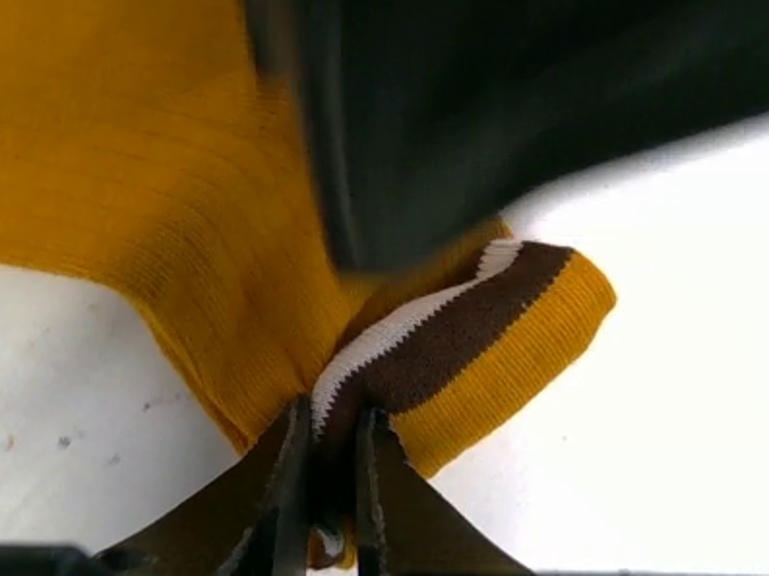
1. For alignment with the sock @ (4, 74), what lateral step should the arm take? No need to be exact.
left by 2 in
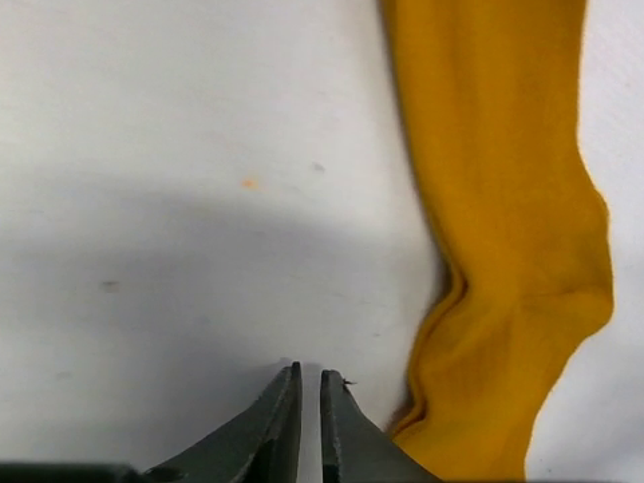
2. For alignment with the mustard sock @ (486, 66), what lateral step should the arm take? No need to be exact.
right by 2 in
